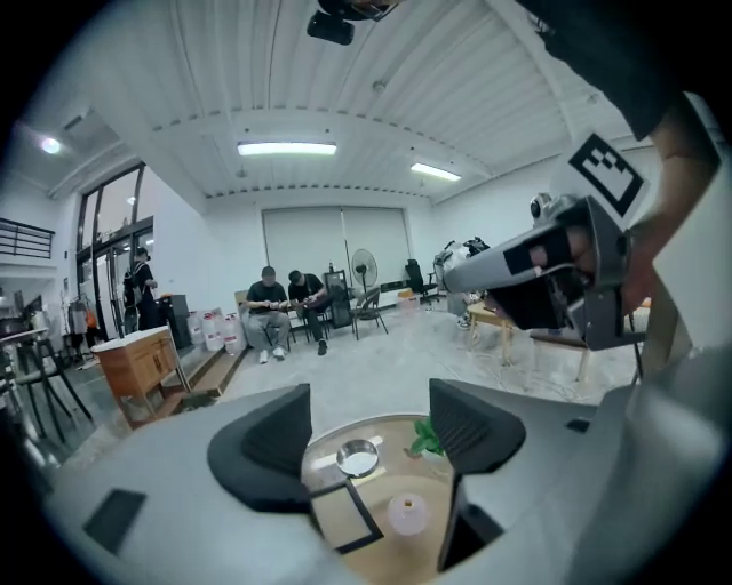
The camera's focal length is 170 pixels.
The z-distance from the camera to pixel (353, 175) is 3.04 m.
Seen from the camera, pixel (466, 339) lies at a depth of 1.87 m.
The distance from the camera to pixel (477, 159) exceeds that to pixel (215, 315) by 0.37 m.
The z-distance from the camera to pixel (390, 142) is 2.12 m.
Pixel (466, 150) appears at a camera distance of 2.26 m.
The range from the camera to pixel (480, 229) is 3.51 m.
